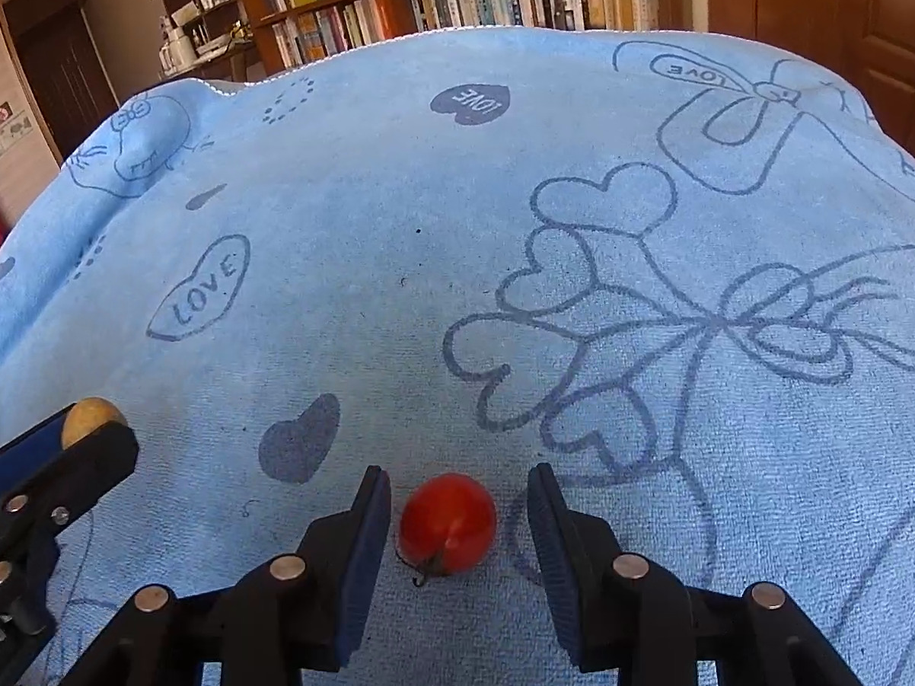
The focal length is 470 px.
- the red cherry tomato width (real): 0.03 m
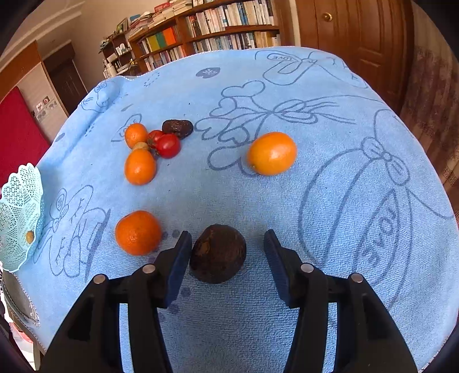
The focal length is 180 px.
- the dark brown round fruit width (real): 0.03 m
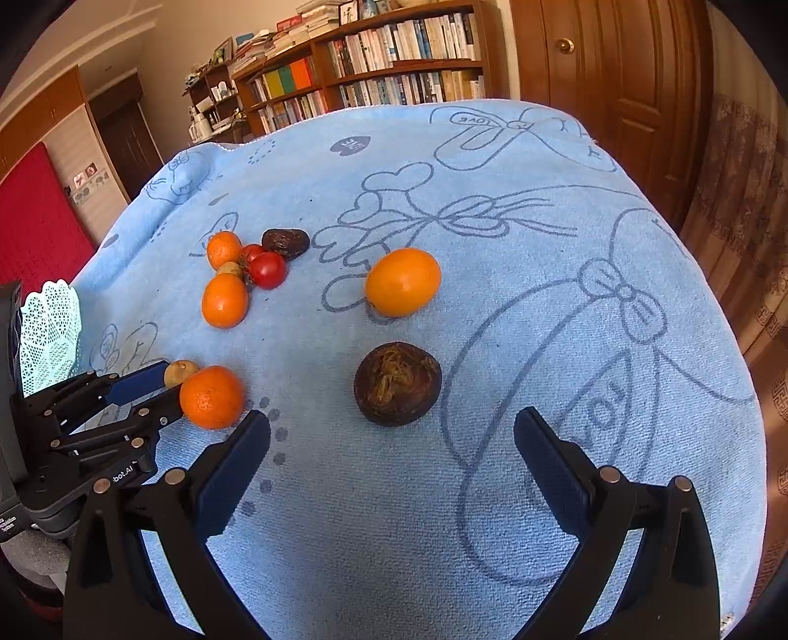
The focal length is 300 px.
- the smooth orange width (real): 0.04 m
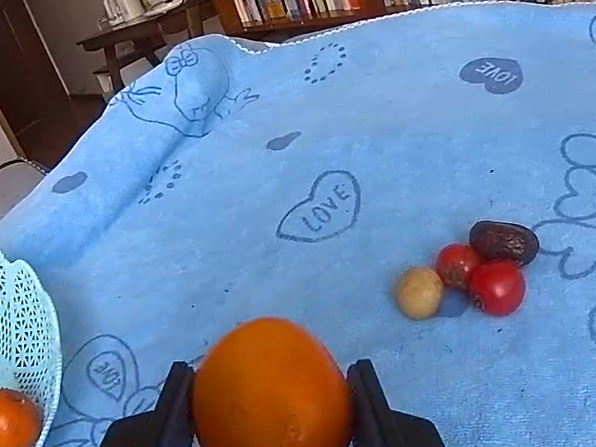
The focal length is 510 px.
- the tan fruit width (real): 0.03 m
